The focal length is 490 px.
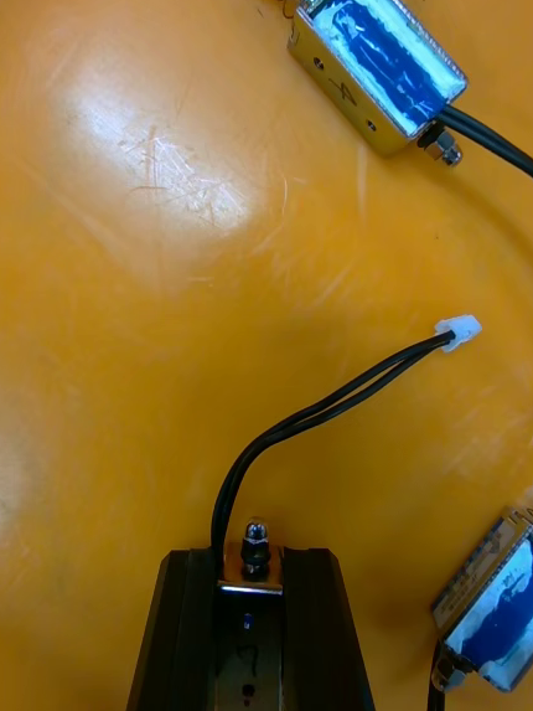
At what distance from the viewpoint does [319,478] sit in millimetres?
107

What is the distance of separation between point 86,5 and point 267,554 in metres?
0.114

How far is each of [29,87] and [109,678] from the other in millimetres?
128

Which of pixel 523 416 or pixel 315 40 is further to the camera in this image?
pixel 523 416

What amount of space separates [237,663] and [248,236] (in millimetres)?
83

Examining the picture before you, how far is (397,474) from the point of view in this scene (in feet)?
0.352

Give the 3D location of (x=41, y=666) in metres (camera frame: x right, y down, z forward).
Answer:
(-0.051, 0.070, 0.110)

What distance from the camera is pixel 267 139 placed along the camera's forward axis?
0.096 metres

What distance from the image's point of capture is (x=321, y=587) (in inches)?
3.52

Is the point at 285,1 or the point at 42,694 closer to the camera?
the point at 285,1

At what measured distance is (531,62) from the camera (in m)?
0.096

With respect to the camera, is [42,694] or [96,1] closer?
[96,1]

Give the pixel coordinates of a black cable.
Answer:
(325, 402)

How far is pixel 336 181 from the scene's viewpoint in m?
0.098

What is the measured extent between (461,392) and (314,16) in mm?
78

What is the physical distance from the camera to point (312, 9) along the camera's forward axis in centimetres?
8.1

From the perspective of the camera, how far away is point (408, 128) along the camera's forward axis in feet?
0.276

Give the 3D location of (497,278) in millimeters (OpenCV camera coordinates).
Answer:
(48, -16, 102)
